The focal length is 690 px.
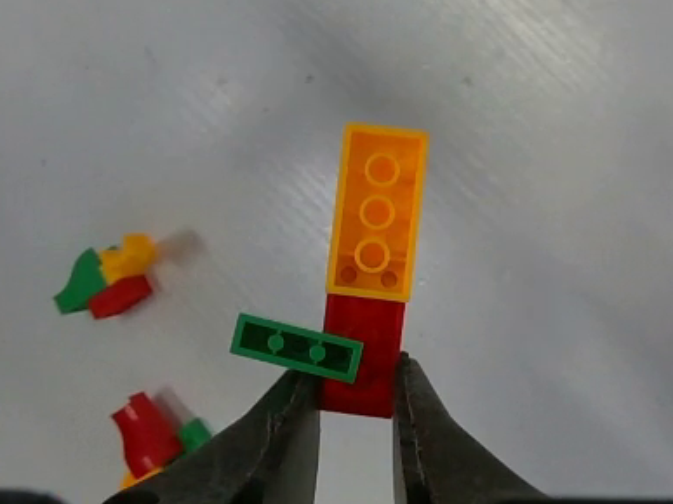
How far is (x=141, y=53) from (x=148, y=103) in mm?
22

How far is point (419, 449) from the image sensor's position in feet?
0.301

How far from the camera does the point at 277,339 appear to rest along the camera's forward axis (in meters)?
0.126

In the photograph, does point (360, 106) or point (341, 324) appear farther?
point (360, 106)

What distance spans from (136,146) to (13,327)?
0.391 ft

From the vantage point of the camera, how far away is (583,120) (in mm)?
236

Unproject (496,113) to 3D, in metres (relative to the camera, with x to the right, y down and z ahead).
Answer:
(0.058, -0.050, 0.248)

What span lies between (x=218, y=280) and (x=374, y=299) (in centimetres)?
18.0

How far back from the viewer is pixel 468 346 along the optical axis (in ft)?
0.848

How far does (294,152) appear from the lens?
0.923 feet

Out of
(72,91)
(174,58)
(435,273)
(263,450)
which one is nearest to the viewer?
(263,450)

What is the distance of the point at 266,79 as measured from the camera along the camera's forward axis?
11.17 inches

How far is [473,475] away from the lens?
8.3cm

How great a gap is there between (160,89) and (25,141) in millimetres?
82

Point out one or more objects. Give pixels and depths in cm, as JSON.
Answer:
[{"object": "orange brick", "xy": [379, 212], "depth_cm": 12.6}, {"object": "dark green plate", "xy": [298, 346], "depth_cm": 12.9}, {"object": "red brick", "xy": [371, 355], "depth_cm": 13.2}]

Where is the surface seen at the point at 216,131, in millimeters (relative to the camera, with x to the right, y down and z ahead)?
(-50, -51, 295)

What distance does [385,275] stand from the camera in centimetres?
12.8

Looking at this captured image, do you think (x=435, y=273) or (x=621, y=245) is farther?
(x=435, y=273)
